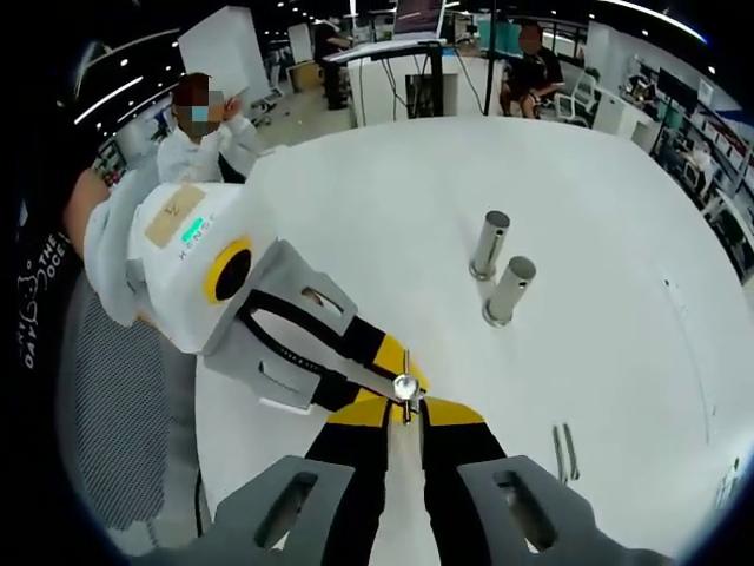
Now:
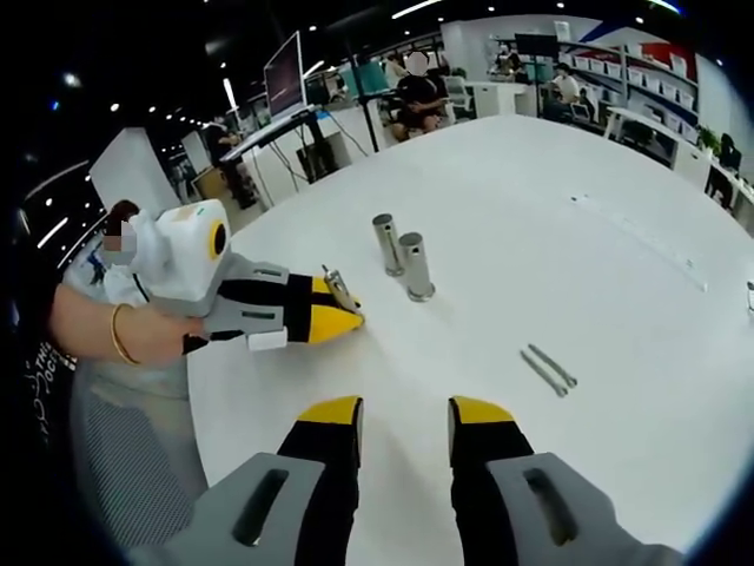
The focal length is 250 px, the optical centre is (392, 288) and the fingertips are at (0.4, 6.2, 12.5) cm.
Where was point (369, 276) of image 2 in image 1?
[453, 267]
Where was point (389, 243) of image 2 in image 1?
[493, 247]
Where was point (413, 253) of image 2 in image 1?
[519, 285]
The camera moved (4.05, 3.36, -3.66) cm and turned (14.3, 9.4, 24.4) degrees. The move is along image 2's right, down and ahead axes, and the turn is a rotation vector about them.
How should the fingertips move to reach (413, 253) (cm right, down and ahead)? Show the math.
Same point in image 1: (519, 285)
Lens distortion: too large to triangulate
Depth by eye ≈ 19.5 cm
Right of the camera = (x − centre x) × depth ÷ focal length = (413 − 392) × 19.5 ÷ 250 = 1.6 cm
Down from the camera = (y − centre y) × depth ÷ focal length = (253 − 288) × 19.5 ÷ 250 = -2.7 cm
From the fingertips = (right, down, depth) − fingertips = (1.6, -2.7, 19.5) − (0.4, 6.2, 12.5) = (1.2, -8.9, 7.0) cm
Between the fingers? no
